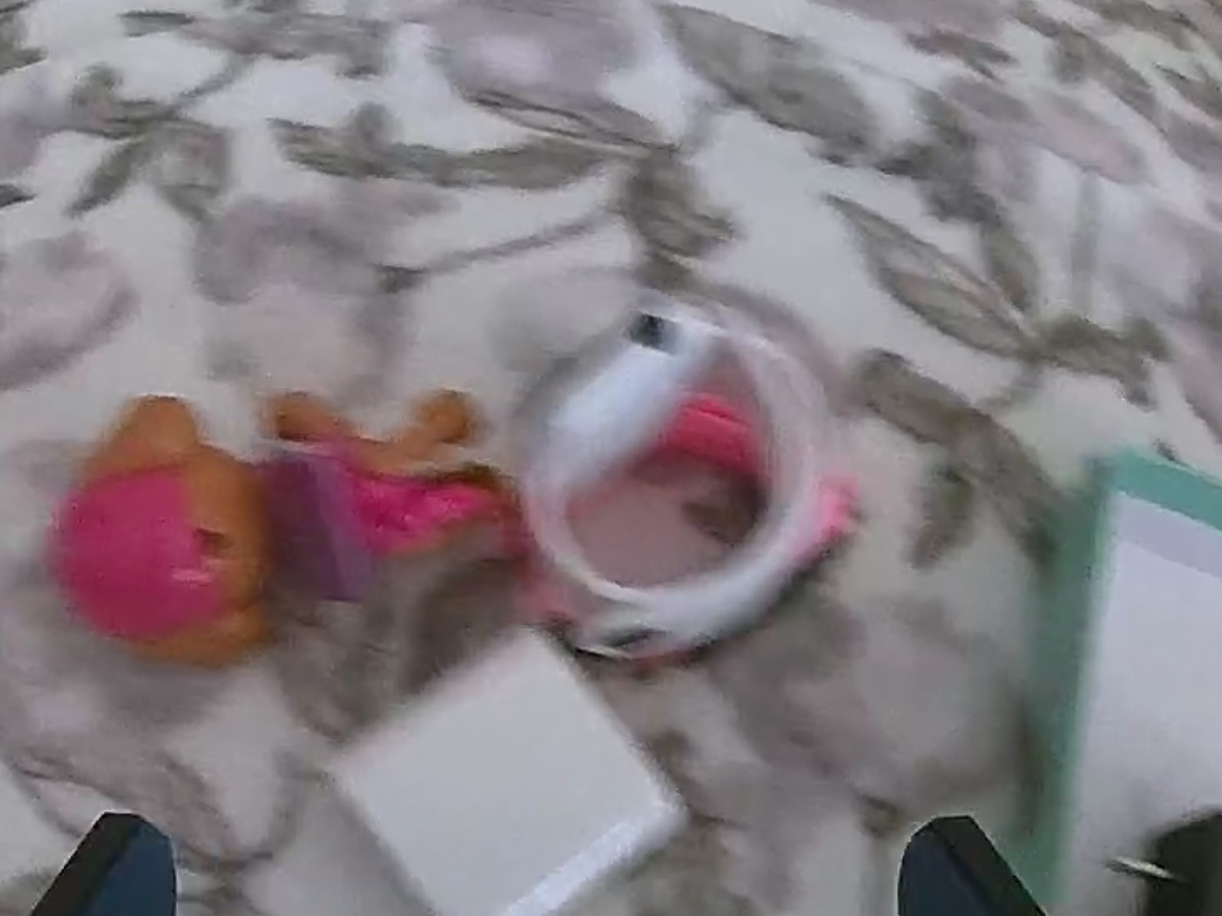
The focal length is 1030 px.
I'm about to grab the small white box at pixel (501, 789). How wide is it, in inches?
1.6 in
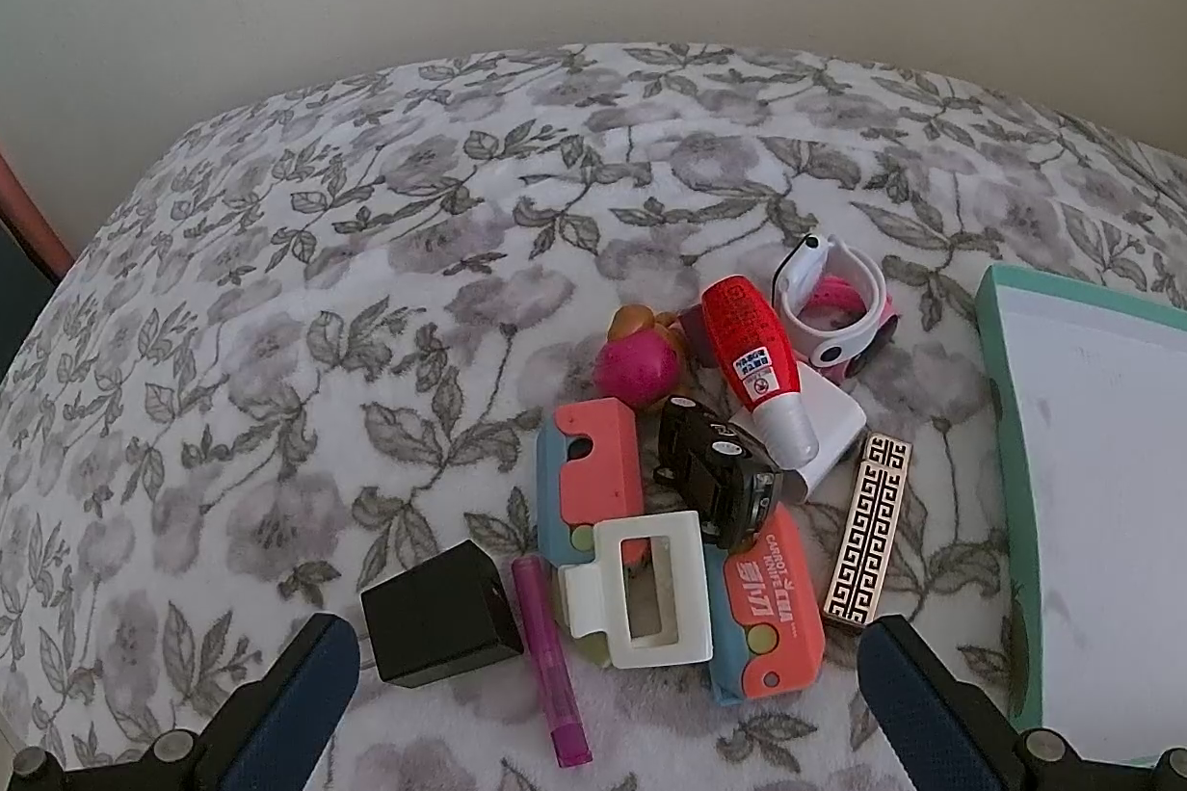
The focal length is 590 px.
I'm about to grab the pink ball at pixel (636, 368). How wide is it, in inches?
1.4 in
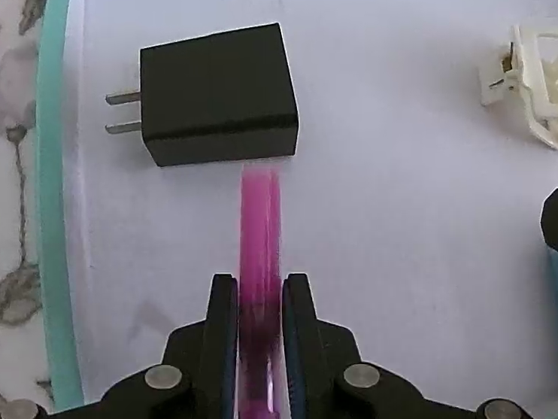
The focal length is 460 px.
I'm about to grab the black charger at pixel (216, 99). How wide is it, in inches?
2.0 in
